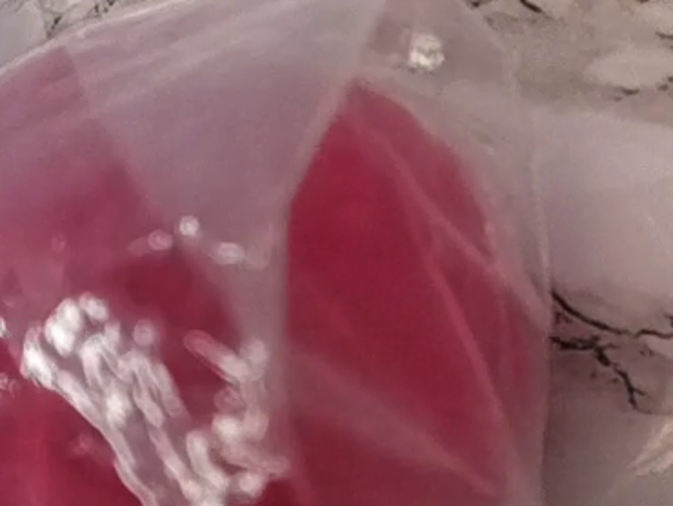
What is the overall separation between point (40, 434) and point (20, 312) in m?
0.013

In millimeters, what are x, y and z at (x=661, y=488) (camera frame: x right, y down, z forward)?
(43, 30, 71)

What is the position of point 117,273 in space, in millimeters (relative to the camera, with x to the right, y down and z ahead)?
(-22, 2, 60)

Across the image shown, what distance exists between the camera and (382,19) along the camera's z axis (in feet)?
0.330

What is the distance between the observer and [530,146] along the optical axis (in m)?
0.085

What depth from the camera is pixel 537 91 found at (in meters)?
0.084

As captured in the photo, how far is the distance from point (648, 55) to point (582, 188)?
0.020m

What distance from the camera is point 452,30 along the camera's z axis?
0.093 m

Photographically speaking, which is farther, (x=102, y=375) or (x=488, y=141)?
(x=488, y=141)

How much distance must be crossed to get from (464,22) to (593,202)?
0.034 m

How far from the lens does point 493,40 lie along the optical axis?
88 millimetres

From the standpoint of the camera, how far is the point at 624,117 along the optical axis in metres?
0.076

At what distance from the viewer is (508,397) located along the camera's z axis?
77 mm

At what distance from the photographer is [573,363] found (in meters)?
0.080

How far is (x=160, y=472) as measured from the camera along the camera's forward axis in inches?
2.22

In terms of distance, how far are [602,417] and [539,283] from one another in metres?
0.020

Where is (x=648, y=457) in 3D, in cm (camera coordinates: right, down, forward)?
(4.1, 2.6, 7.2)

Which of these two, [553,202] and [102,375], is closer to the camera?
[102,375]

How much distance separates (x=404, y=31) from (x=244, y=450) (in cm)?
7.1

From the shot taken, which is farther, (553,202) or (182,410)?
(553,202)
